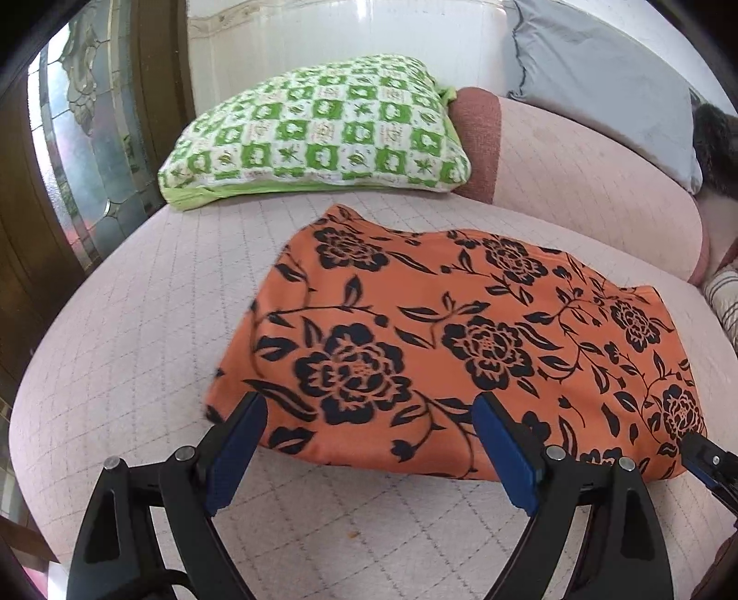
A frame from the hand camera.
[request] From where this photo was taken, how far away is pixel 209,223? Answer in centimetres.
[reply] 36.8 cm
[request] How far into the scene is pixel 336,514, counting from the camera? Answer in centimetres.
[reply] 13.8 cm
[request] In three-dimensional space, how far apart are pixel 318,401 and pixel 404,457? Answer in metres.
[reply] 0.061 m
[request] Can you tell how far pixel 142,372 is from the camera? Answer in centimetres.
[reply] 19.2 cm
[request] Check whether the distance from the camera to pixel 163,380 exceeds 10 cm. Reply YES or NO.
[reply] YES
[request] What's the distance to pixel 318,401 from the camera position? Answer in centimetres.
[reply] 16.4 cm
